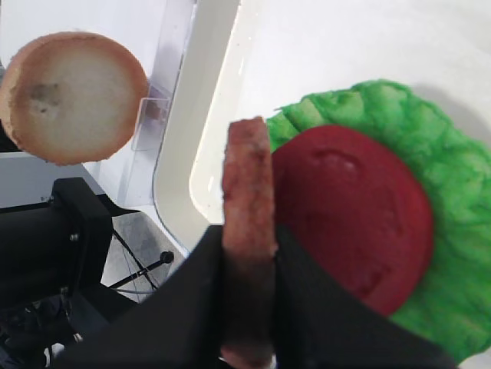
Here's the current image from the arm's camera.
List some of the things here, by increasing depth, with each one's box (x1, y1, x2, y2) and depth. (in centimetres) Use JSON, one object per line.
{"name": "green lettuce leaf", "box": [267, 80, 491, 362], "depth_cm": 13.7}
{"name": "red tomato slice", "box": [272, 125, 433, 315], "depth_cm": 14.4}
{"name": "brown burger bun", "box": [0, 32, 148, 165], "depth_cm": 25.2}

